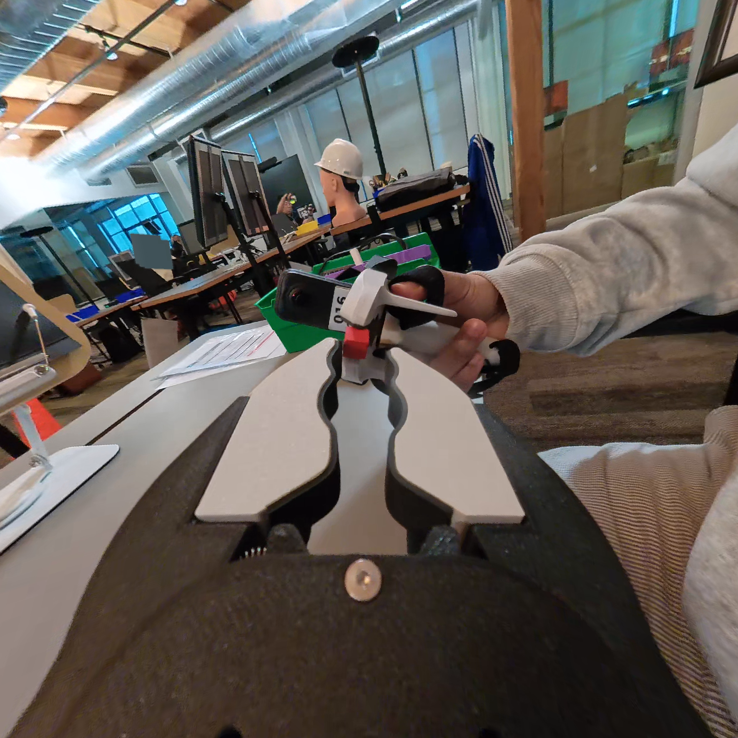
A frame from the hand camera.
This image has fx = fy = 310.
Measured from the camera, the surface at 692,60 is 8 feet away.
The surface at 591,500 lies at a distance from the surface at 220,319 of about 16 feet.
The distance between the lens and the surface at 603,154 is 11 feet.
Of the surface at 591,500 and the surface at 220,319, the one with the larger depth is the surface at 220,319.
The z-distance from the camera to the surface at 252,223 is 5 feet.
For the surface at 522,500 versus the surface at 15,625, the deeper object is the surface at 15,625.
